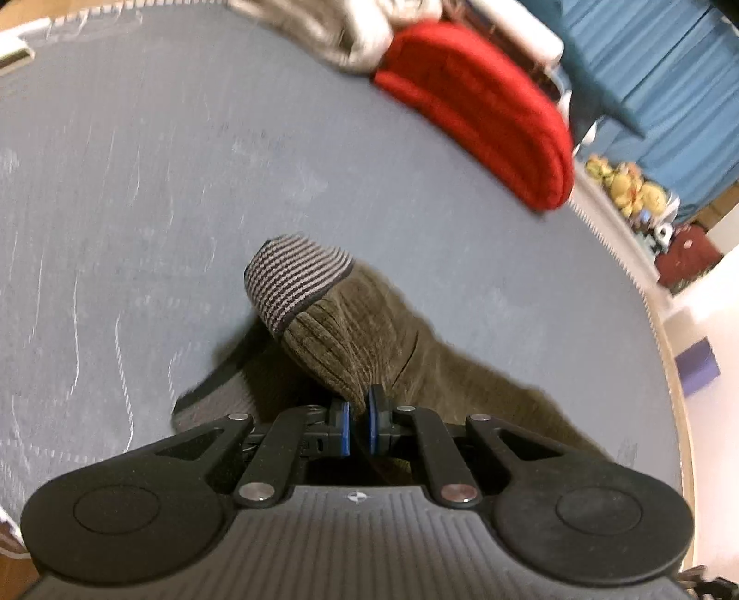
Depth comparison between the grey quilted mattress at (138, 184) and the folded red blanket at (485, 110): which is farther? the folded red blanket
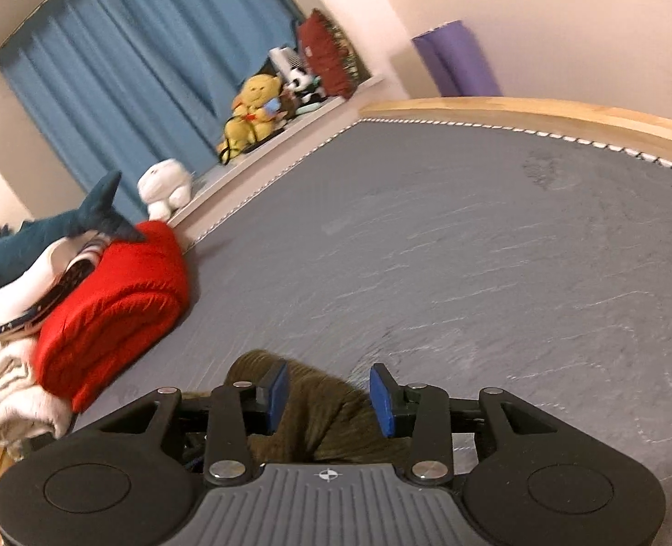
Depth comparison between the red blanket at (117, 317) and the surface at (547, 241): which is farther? the red blanket at (117, 317)
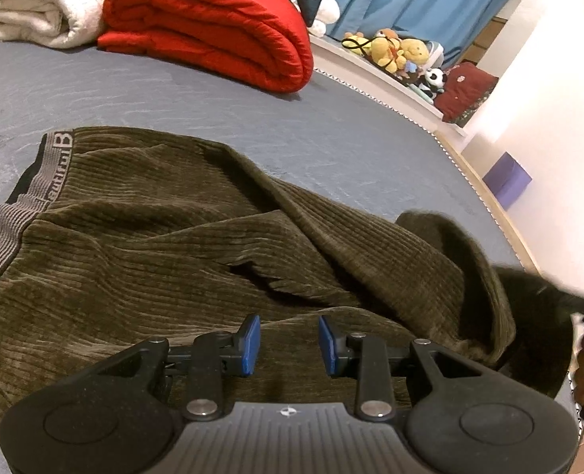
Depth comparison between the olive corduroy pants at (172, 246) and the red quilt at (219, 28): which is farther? the red quilt
